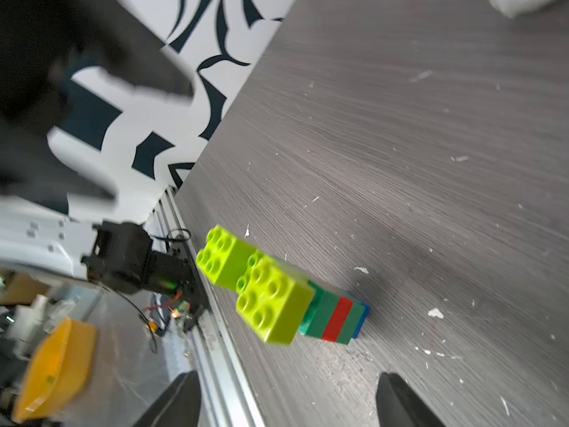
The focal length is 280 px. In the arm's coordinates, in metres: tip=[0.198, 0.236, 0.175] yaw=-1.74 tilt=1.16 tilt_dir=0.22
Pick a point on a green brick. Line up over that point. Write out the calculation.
Green brick: pixel (326, 299)
Spot straight below the gripper: (445, 401)
Offset right in the image ≈ -0.034 m
Offset up in the image ≈ 0.053 m
Image right, in the arm's axes = (cos(yaw), sin(yaw)) = (cos(-1.74), sin(-1.74)) = (-0.168, -0.986)
Image up, in the arm's axes = (-sin(yaw), cos(yaw)) = (0.986, -0.168)
Move = offset right × image right + offset up × image up = -0.034 × (-0.168, -0.986) + 0.053 × (0.986, -0.168) = (0.058, 0.025) m
Target = tip + move = (0.198, 0.236) + (0.058, 0.025) = (0.256, 0.261) m
Length of the move = √(0.058² + 0.025²) = 0.063 m
Lined up already (within 0.02 m)? 0.063 ≥ 0.02, so no
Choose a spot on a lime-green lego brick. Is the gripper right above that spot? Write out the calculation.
Lime-green lego brick: pixel (222, 257)
Spot straight below the gripper: (445, 401)
Offset right in the image ≈ -0.082 m
Offset up in the image ≈ 0.077 m
Image right, in the arm's axes = (cos(yaw), sin(yaw)) = (cos(-1.74), sin(-1.74)) = (-0.168, -0.986)
Image up, in the arm's axes = (-sin(yaw), cos(yaw)) = (0.986, -0.168)
Move = offset right × image right + offset up × image up = -0.082 × (-0.168, -0.986) + 0.077 × (0.986, -0.168) = (0.090, 0.068) m
Target = tip + move = (0.198, 0.236) + (0.090, 0.068) = (0.288, 0.304) m
Length of the move = √(0.090² + 0.068²) = 0.113 m
Lined up (within 0.02 m)? 0.113 ≥ 0.02, so no
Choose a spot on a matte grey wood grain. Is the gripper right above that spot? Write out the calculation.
Matte grey wood grain: pixel (548, 236)
Spot straight below the gripper: (445, 401)
Offset right in the image ≈ 0.093 m
Offset up in the image ≈ 0.092 m
Image right, in the arm's axes = (cos(yaw), sin(yaw)) = (cos(-1.74), sin(-1.74)) = (-0.168, -0.986)
Image up, in the arm's axes = (-sin(yaw), cos(yaw)) = (0.986, -0.168)
Move = offset right × image right + offset up × image up = 0.093 × (-0.168, -0.986) + 0.092 × (0.986, -0.168) = (0.075, -0.107) m
Target = tip + move = (0.198, 0.236) + (0.075, -0.107) = (0.273, 0.129) m
Length of the move = √(0.075² + (-0.107)²) = 0.131 m
Lined up (within 0.02 m)? 0.131 ≥ 0.02, so no
